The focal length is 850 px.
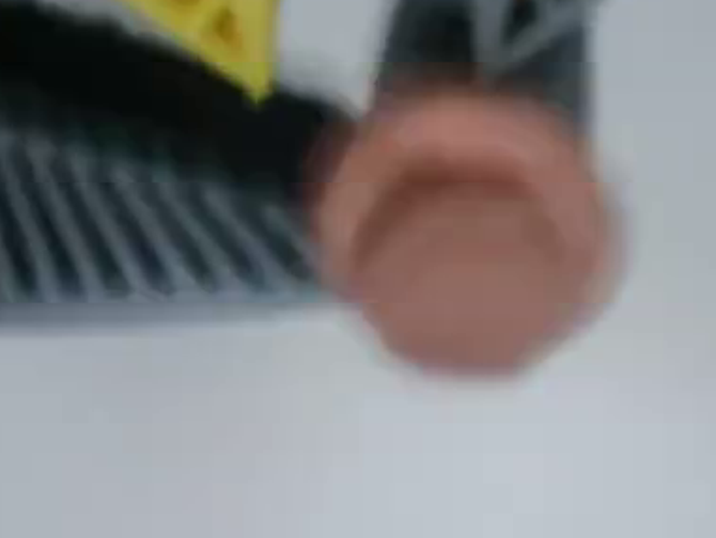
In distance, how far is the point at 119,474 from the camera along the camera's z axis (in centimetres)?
30.4

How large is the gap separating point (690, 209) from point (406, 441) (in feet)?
0.49

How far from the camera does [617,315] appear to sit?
0.30 metres

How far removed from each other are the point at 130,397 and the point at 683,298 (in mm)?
207

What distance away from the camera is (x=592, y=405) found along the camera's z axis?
28.3 centimetres

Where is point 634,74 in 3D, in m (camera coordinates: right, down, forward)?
(0.129, -0.091, 0.384)

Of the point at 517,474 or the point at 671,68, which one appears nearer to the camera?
the point at 517,474

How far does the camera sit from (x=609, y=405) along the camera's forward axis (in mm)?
282

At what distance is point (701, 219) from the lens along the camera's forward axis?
32.7cm

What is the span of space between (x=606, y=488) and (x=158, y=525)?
0.14 meters

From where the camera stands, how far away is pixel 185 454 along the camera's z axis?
304mm

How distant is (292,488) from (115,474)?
0.06 meters

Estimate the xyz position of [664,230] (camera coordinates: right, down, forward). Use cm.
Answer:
(12.2, -1.5, 32.8)

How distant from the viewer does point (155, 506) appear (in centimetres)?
29.2

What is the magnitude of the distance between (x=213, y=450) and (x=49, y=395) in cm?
7.3

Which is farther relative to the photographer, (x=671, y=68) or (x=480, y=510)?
(x=671, y=68)

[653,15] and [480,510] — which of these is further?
[653,15]

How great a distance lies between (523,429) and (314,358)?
0.08 m

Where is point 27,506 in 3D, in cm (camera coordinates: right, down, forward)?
(-11.0, 7.9, 30.3)

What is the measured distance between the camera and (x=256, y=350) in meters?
0.33

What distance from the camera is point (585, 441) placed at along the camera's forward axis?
0.903ft
